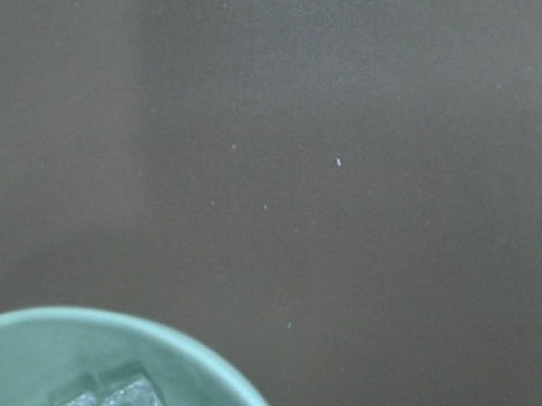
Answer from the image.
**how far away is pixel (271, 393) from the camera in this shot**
7.4 inches.

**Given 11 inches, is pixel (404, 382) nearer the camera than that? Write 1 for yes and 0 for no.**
1

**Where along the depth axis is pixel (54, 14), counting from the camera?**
8.2 inches.

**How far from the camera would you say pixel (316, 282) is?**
7.5 inches.

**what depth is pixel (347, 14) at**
7.8 inches.

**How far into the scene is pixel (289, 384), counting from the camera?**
7.4 inches.

